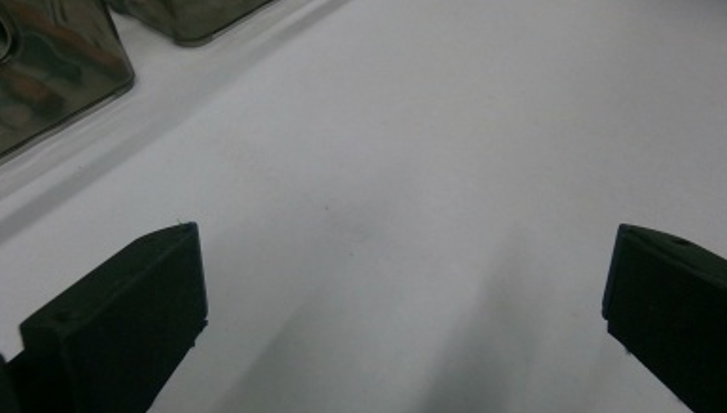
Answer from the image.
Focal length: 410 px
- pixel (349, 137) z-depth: 0.17 metres.
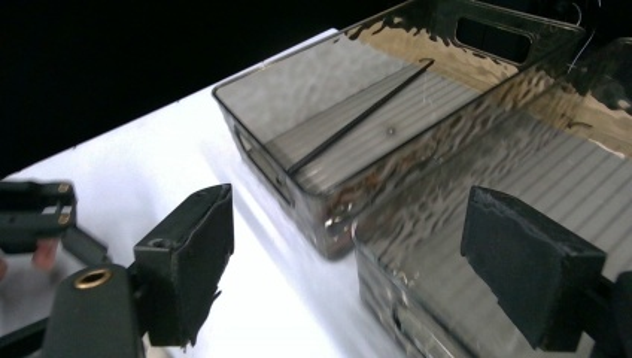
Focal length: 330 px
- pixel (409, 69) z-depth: 0.38 metres.
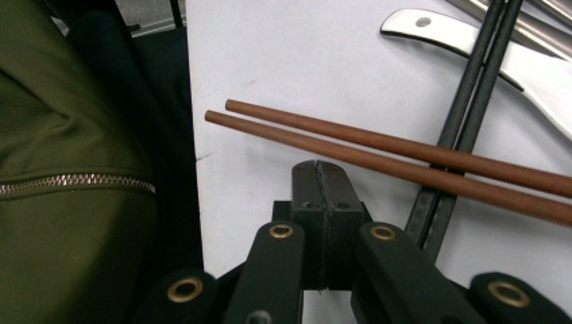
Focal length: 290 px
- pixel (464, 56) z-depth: 0.12 metres.
